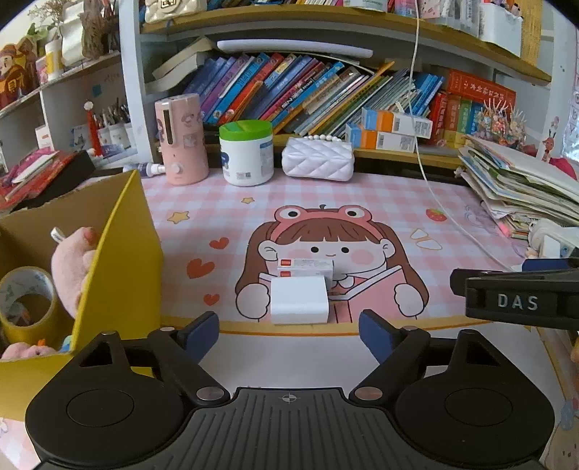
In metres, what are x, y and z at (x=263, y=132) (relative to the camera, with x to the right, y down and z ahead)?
(-0.044, -0.188, 0.403)

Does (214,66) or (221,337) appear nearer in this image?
(221,337)

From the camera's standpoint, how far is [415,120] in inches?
18.09

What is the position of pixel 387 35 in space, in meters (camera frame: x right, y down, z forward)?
(0.207, -0.459, 0.416)

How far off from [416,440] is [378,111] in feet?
1.781

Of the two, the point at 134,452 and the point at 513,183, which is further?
the point at 513,183

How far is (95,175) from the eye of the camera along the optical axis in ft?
1.819

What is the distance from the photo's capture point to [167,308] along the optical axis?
0.251 m

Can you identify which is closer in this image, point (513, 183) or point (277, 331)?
point (277, 331)

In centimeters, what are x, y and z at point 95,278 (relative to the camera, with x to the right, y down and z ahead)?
(-11.1, 1.6, 12.4)

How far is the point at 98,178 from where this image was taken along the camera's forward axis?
0.534 metres

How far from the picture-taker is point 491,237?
0.349 metres

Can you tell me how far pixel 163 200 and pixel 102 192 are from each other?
0.626ft

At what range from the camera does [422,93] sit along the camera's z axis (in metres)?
0.473

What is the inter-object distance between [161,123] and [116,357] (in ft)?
1.433

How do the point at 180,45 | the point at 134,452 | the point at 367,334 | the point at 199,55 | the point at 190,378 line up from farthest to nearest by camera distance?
the point at 180,45 → the point at 199,55 → the point at 367,334 → the point at 190,378 → the point at 134,452

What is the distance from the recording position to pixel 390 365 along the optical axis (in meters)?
0.072

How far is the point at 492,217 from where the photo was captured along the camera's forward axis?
1.271 ft

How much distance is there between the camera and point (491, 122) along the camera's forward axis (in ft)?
1.402

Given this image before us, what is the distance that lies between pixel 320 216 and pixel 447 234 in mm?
193

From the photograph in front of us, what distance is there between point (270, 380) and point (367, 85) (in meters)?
0.554

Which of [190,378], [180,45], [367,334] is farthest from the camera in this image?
[180,45]

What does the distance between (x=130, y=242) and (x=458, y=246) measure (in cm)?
39.6
